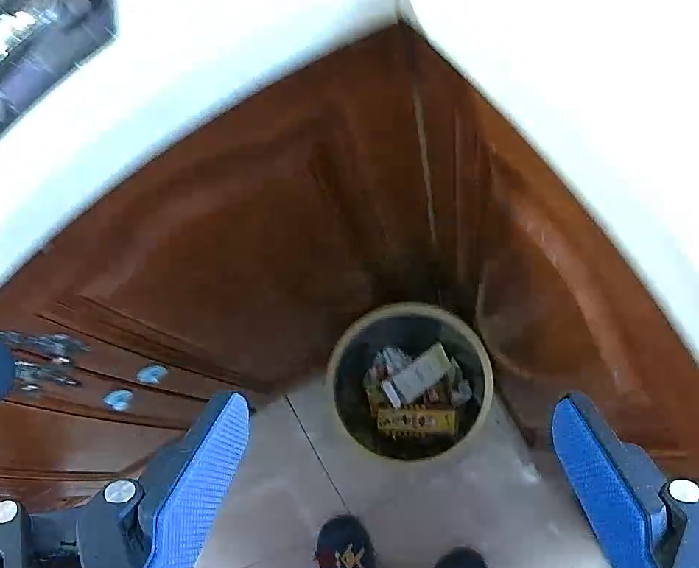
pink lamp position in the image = Not in frame.
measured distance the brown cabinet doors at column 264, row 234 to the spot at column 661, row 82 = 34cm.
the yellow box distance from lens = 75cm.
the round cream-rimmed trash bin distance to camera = 76cm.
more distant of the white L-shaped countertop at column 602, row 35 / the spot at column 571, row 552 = The spot at column 571, row 552.
